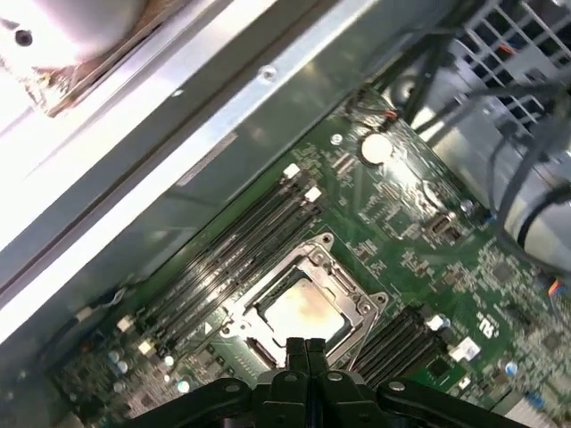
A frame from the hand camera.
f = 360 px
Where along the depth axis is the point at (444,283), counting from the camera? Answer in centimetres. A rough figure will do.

24

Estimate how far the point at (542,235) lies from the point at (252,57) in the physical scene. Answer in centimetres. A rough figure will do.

26

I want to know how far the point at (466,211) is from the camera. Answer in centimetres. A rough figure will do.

24

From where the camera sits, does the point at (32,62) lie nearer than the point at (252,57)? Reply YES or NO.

NO

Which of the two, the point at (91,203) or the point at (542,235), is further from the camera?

point at (542,235)

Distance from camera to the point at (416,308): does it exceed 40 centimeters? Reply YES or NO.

NO

